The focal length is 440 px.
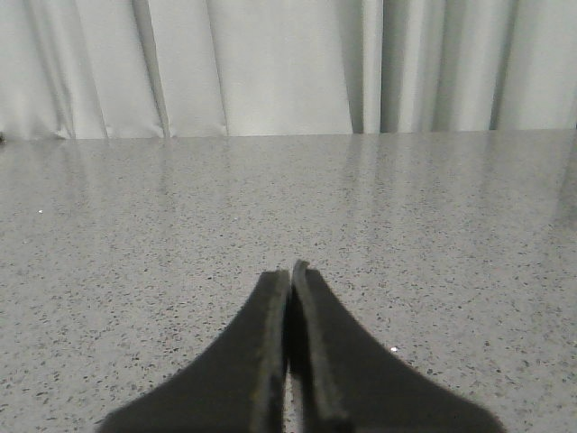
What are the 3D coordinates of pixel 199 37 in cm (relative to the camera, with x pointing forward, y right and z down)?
(61.0, -12.3, -21.8)

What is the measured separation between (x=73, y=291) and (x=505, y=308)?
0.888ft

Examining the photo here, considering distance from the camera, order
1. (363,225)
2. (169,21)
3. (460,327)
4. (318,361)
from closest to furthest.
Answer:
(318,361), (460,327), (363,225), (169,21)

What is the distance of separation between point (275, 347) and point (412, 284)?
228 mm

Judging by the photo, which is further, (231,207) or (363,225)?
(231,207)

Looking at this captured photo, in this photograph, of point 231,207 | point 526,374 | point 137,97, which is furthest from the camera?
point 137,97

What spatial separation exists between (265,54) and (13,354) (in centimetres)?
50.0

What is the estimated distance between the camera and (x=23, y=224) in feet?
1.29

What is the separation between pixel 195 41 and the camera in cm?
61.1

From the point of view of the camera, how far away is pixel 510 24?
0.67 metres

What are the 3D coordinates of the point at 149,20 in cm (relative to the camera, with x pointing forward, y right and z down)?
(60.0, -18.9, -23.7)

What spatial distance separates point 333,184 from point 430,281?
198 millimetres

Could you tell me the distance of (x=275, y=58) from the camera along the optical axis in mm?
632

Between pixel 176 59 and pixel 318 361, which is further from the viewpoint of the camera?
pixel 176 59

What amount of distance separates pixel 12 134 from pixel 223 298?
560 mm

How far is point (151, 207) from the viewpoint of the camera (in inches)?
16.63

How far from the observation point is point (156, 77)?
63.3 cm

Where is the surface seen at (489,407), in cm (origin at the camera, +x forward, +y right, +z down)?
(19.8, 8.9, 9.4)

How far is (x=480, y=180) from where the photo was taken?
0.48 m

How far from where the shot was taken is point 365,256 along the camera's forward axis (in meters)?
0.33

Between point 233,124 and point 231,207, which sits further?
point 233,124

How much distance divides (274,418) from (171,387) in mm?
17

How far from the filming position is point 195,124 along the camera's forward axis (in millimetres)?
663
